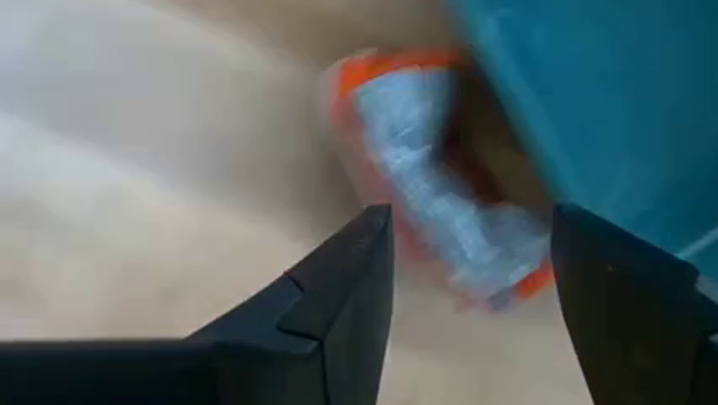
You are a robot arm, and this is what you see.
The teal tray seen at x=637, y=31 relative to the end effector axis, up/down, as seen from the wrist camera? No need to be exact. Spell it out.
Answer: three centimetres up
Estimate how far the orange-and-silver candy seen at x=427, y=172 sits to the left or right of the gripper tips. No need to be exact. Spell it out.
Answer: one centimetre left
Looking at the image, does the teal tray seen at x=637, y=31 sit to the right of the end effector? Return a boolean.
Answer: true
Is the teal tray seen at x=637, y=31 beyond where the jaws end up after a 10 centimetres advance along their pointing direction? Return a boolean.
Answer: false
